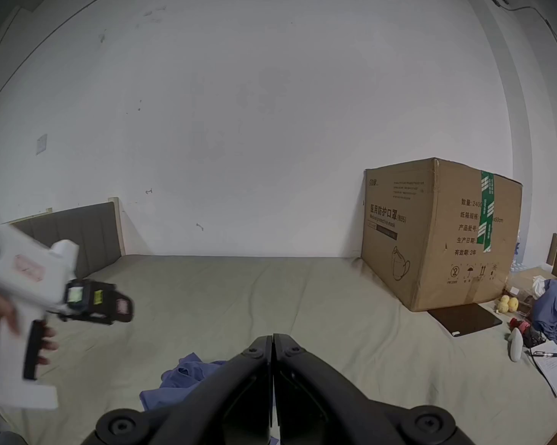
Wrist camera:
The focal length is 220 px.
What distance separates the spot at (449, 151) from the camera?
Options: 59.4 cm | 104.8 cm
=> 104.8 cm
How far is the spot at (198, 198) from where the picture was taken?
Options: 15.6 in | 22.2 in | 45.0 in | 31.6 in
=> 45.0 in
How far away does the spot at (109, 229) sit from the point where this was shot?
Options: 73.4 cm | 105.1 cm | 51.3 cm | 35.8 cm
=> 105.1 cm
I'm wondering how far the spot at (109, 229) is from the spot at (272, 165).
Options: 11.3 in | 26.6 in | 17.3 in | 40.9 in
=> 40.9 in
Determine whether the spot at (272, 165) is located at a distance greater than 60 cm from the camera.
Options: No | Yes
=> Yes
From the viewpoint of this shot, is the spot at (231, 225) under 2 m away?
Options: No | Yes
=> Yes
